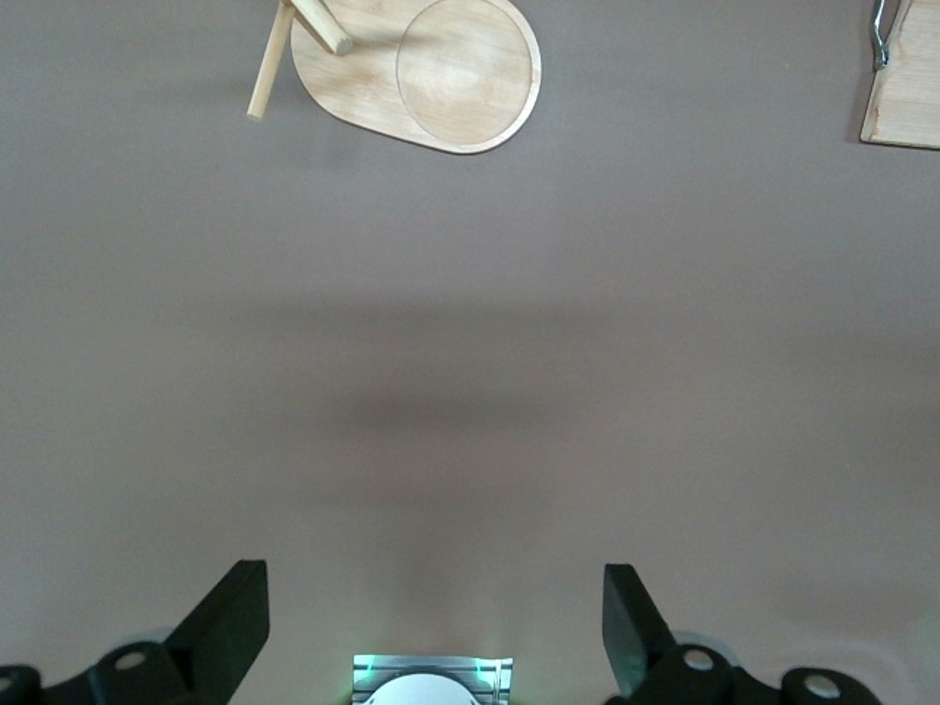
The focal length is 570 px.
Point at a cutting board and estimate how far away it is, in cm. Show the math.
Location: (442, 74)
Edges: (300, 77), (539, 77)
Size in pixels = 539 − 300 = 239 px
True size ≈ 21.2 cm
Depth = focal length × true size / size in pixels = 570 × 21.2 / 239 = 50.6 cm
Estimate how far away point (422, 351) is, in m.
0.582
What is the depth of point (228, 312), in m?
0.561
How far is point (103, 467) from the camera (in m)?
0.604
